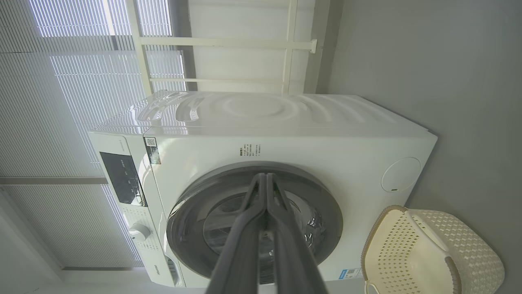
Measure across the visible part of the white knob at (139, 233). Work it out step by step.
Real size ≈ 5.3 cm
Edges: (129, 228), (147, 237)
Apparent size = √((147 − 129)² + (237 − 228)²) = 20 px
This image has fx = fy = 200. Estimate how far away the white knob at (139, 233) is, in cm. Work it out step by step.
Distance from the camera = focal length × real size ÷ apparent size = 200 × 5.3 ÷ 20 = 53.0 cm
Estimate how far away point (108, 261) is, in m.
2.288
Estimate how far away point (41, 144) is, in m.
1.569
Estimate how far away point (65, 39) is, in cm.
126.7
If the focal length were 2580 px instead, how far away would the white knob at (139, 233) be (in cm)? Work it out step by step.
Distance from the camera = focal length × real size ÷ apparent size = 2580 × 5.3 ÷ 20 = 683.7 cm
